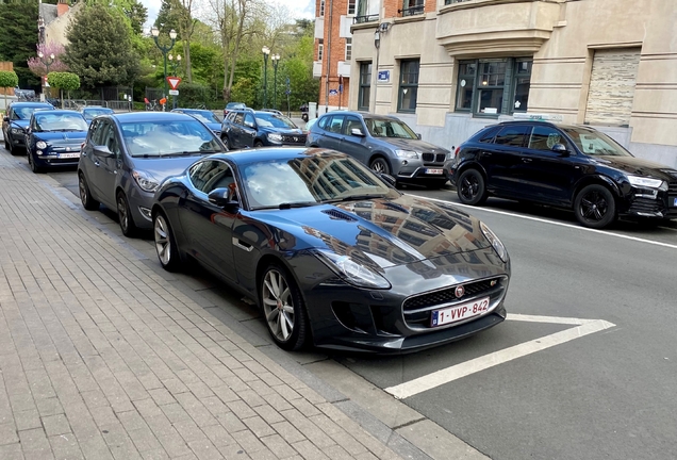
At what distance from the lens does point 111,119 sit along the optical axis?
963 centimetres

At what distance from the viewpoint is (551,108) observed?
18.1 metres

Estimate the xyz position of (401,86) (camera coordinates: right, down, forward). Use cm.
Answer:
(272, -615, 2498)

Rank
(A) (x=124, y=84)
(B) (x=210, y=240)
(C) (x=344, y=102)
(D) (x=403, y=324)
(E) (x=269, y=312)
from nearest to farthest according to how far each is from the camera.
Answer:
(D) (x=403, y=324) < (E) (x=269, y=312) < (B) (x=210, y=240) < (C) (x=344, y=102) < (A) (x=124, y=84)

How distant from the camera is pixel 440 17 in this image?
2114 cm

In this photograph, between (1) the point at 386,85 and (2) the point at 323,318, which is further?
(1) the point at 386,85

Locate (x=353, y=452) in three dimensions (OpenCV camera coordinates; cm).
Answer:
(8, 120, 315)

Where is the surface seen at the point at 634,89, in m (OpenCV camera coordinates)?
(8.02, -3.79, 15.73)

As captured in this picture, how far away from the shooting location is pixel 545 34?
703 inches

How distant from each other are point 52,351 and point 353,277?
2.32 metres

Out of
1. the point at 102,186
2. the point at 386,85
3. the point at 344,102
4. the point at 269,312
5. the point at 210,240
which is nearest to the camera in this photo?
the point at 269,312

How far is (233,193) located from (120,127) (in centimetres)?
478

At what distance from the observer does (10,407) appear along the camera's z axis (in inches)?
138

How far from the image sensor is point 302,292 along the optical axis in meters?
4.19

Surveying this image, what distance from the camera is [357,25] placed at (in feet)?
87.9

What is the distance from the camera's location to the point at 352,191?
5.48 meters

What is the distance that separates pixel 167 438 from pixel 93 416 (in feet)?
1.74

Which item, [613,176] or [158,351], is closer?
[158,351]

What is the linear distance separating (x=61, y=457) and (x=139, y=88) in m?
72.2

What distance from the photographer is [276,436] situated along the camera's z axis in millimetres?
3273

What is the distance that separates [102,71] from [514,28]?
173 feet

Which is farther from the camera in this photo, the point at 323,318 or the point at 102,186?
the point at 102,186

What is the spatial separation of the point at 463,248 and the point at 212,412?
2.19 meters
